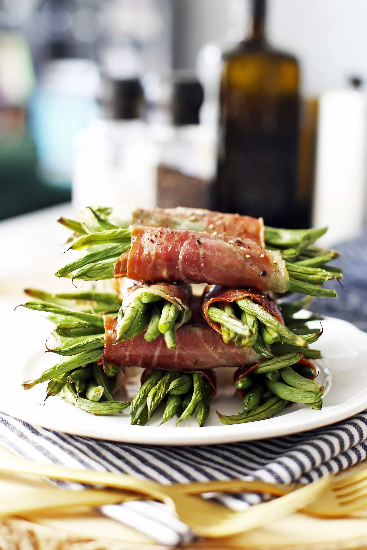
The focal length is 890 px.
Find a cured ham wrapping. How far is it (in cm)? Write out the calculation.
Location: (200, 259)
Opposite edges: (124, 253), (286, 271)
Size in the image = √((286 − 124)² + (271 − 253)²) = 163 px
Real size ≈ 7.1 cm
Depth = focal length × real size ÷ size in the image = 890 × 7.1 ÷ 163 = 38.8 cm
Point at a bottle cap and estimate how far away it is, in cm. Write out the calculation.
Location: (126, 99)
Opposite edges: (124, 119), (129, 78)
Size in the image = √((129 − 124)² + (119 − 78)²) = 41 px
Real size ≈ 3.4 cm
Depth = focal length × real size ÷ size in the image = 890 × 3.4 ÷ 41 = 73.8 cm
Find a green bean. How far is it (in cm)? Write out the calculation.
Location: (64, 312)
Opposite edges: (21, 303), (102, 321)
Size in the image = √((102 − 21)² + (321 − 303)²) = 83 px
Real size ≈ 3.7 cm
Depth = focal length × real size ÷ size in the image = 890 × 3.7 ÷ 83 = 39.7 cm
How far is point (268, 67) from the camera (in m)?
0.762
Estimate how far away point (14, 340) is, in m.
0.454
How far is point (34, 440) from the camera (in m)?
0.371
